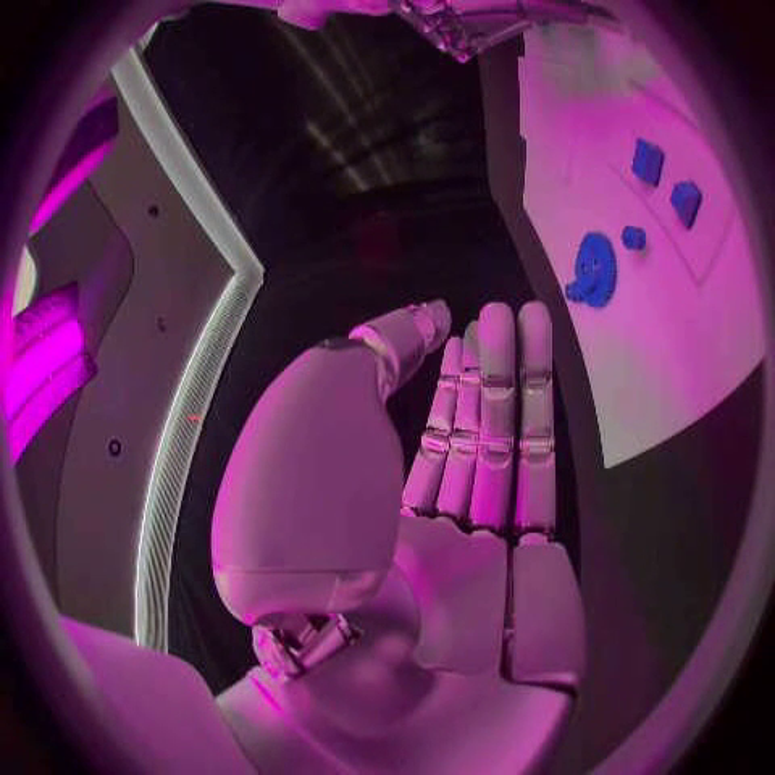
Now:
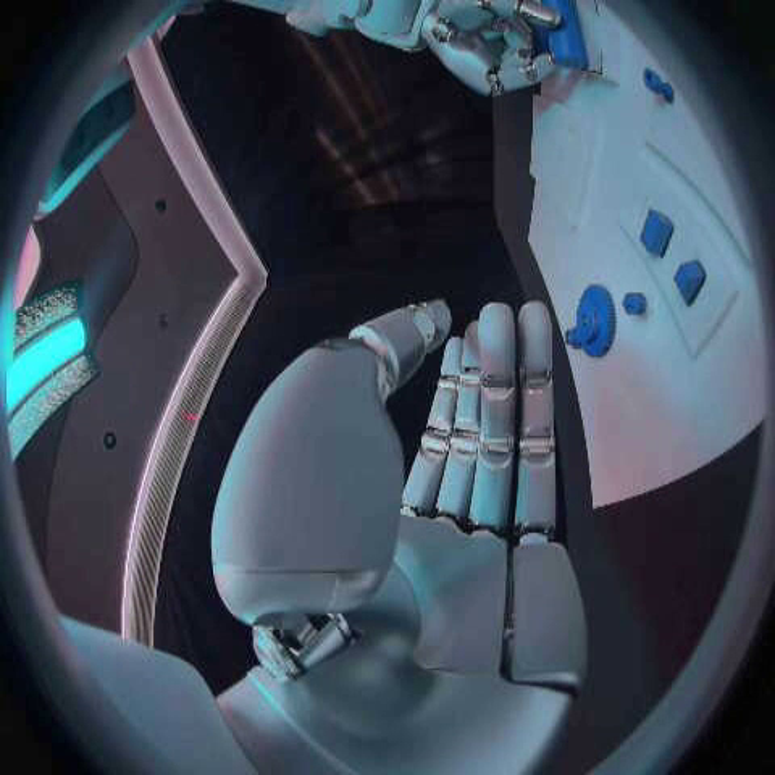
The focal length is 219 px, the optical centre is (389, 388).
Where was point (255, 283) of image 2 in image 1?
[253, 280]
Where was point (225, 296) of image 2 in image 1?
[222, 295]
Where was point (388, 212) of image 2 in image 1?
[381, 197]
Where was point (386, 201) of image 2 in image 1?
[379, 185]
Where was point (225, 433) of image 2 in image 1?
[228, 431]
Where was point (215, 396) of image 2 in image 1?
[217, 395]
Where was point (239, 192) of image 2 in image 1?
[232, 191]
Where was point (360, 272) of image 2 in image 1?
[356, 258]
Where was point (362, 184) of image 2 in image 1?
[353, 171]
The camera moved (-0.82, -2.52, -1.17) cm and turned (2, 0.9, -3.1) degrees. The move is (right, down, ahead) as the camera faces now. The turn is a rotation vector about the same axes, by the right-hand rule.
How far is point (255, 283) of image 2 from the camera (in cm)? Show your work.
Match in image 1: (253, 280)
Lens distortion: too large to triangulate
Depth by eye ≈ 151.0 cm
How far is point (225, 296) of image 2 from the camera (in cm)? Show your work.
Match in image 1: (222, 295)
Lens distortion: too large to triangulate
Depth by eye ≈ 131.2 cm
